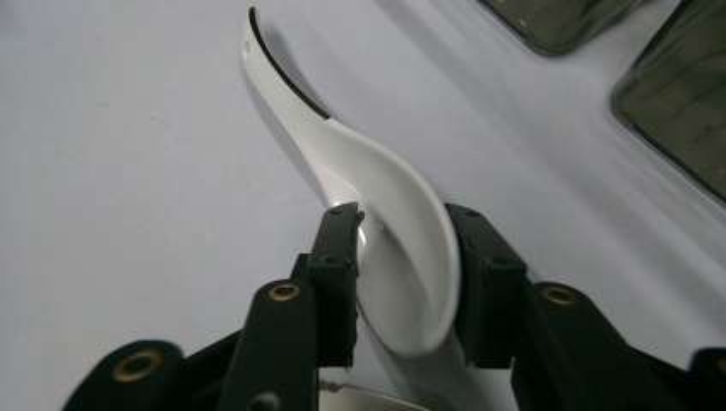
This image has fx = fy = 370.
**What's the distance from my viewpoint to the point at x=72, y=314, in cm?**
~11.7 cm

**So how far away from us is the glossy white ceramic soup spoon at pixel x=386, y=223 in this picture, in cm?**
~9.3 cm

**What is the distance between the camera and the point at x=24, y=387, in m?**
~0.111 m

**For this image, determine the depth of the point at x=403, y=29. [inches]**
~5.7 in

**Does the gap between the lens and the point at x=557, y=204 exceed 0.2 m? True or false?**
False

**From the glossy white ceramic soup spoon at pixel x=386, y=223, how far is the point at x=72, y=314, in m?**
~0.105 m

